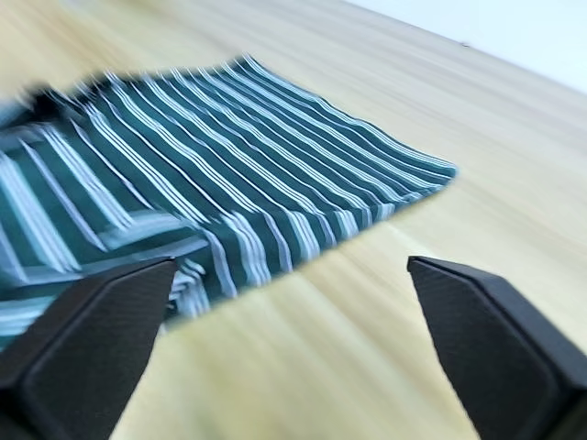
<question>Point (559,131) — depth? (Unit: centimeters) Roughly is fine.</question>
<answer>About 36cm.</answer>
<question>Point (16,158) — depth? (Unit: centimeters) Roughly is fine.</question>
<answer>About 19cm.</answer>
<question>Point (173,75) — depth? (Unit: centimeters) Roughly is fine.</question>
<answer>About 32cm.</answer>
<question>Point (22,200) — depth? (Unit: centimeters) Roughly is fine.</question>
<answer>About 17cm.</answer>
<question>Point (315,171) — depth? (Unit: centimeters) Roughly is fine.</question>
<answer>About 24cm.</answer>
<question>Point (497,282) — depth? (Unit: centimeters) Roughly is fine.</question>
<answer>About 7cm.</answer>
